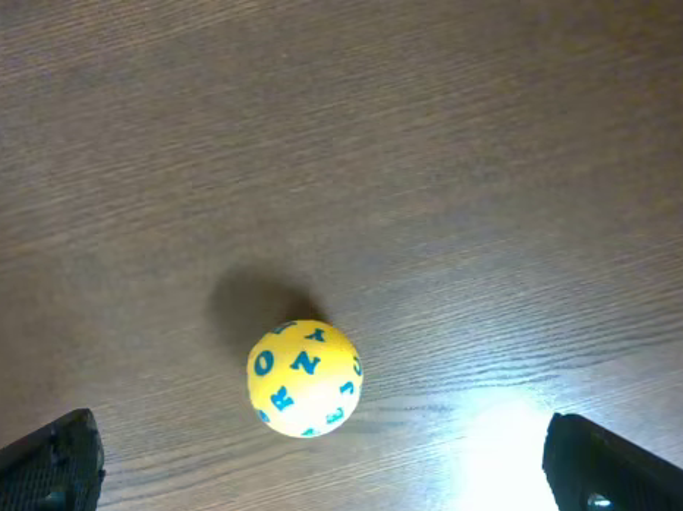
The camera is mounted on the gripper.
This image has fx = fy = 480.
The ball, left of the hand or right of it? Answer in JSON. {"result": "left"}
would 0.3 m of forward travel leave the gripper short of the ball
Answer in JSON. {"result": false}
